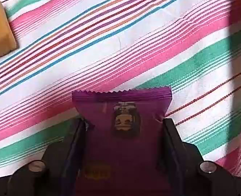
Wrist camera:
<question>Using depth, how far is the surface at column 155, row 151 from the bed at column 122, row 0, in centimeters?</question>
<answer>12.6 cm.</answer>
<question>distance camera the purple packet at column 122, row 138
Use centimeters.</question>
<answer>10.9 cm.</answer>
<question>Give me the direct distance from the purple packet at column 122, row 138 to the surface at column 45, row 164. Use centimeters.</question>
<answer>4.1 cm.</answer>
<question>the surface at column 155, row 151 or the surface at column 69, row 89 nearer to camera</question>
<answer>The surface at column 155, row 151.</answer>
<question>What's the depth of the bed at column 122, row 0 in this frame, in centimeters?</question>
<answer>17.1 cm.</answer>
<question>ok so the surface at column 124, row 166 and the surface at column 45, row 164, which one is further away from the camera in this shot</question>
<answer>The surface at column 124, row 166.</answer>
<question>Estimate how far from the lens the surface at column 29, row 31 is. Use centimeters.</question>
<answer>18.9 cm.</answer>
